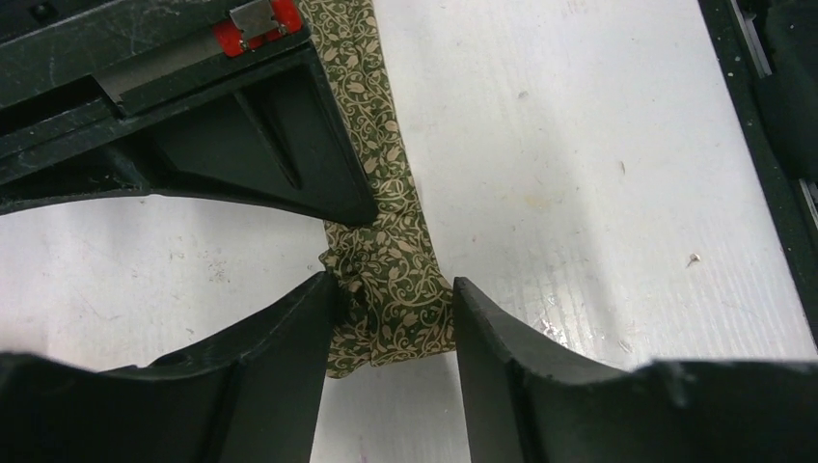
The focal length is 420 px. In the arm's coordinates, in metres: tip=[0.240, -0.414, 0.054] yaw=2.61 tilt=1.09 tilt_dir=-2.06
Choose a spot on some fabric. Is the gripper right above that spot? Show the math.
Fabric: at (395, 328)
Going straight down, the gripper lands at: (395, 286)
Gap right in the picture ≈ 0.000 m
Gap up in the picture ≈ -0.016 m
Picture right, in the arm's axes = (cos(yaw), sin(yaw)) = (cos(2.61), sin(2.61)) = (-0.862, 0.507)
Picture up, in the arm's axes = (-sin(yaw), cos(yaw)) = (-0.507, -0.862)
Move = gap right · picture right + gap up · picture up = 0.000 · (-0.862, 0.507) + (-0.016) · (-0.507, -0.862) = (0.008, 0.014) m
Target = tip + move = (0.240, -0.414) + (0.008, 0.014) = (0.248, -0.400) m
Length of the move = √(0.008² + 0.014²) = 0.016 m
Lined up (within 0.02 m)? 0.016 < 0.02, so yes
